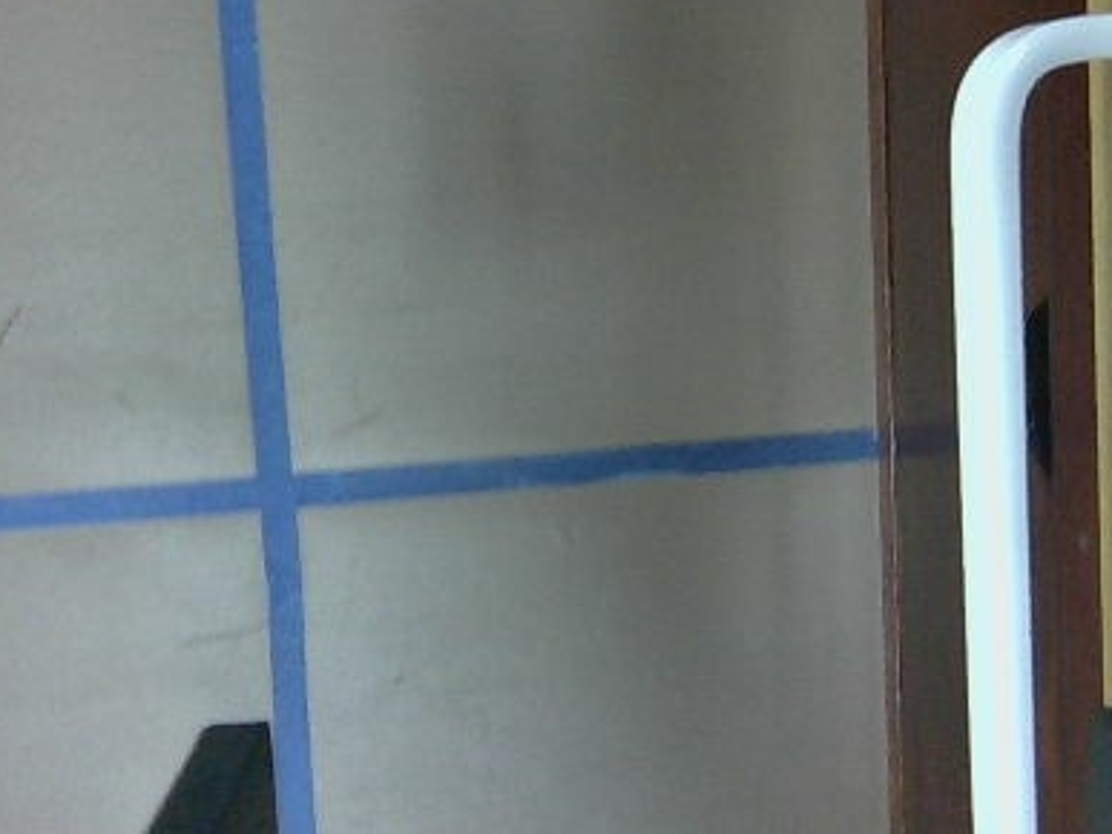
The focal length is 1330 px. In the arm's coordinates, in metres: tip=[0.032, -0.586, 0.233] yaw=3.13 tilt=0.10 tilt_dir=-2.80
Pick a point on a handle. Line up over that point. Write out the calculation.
Handle: at (1004, 605)
Going straight down, the gripper lands at: (540, 406)
Offset right in the picture ≈ 0.070 m
Offset up in the picture ≈ -0.009 m
Picture right, in the arm's axes = (cos(yaw), sin(yaw)) = (cos(3.13), sin(3.13)) = (-1.000, 0.012)
Picture up, in the arm's axes = (-sin(yaw), cos(yaw)) = (-0.012, -1.000)
Move = offset right × picture right + offset up × picture up = 0.070 × (-1.000, 0.012) + (-0.009) × (-0.012, -1.000) = (-0.070, 0.010) m
Target = tip + move = (0.032, -0.586) + (-0.070, 0.010) = (-0.038, -0.576) m
Length of the move = √((-0.070)² + 0.010²) = 0.071 m
Lined up before the move (within 0.02 m)? 0.071 ≥ 0.02, so no
